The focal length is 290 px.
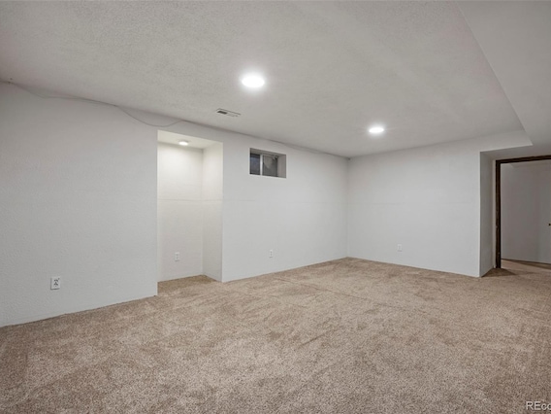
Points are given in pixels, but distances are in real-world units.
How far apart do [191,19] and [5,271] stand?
2.78m

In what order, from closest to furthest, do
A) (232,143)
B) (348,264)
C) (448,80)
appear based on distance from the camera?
(448,80)
(232,143)
(348,264)

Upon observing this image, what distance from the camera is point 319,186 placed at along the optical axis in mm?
5952

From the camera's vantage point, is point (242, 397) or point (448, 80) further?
point (448, 80)

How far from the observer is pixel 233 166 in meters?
4.51

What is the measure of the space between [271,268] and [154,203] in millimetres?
2250

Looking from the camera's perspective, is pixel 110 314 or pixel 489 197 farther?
pixel 489 197

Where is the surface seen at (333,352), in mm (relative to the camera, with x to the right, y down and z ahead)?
(447, 1120, 2251)

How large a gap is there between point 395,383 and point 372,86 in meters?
2.47

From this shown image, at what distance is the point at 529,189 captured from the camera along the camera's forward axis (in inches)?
253

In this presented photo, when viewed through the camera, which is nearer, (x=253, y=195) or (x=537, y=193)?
(x=253, y=195)

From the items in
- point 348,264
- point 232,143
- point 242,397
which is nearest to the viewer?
point 242,397

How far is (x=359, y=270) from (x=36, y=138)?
4.84 metres

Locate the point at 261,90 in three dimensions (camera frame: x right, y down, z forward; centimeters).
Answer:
(-14, -116, 293)

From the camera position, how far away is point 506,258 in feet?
21.6

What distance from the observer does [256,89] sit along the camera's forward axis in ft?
9.52

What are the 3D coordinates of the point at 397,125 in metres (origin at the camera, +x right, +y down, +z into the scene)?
(1.70, -1.13, 4.06)

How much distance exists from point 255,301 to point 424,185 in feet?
12.8

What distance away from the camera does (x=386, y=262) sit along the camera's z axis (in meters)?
5.89

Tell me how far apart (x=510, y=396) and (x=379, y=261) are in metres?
4.36

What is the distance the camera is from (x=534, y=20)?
4.96 ft

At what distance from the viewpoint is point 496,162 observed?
5.40 m

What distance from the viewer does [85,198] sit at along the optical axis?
3.16 metres
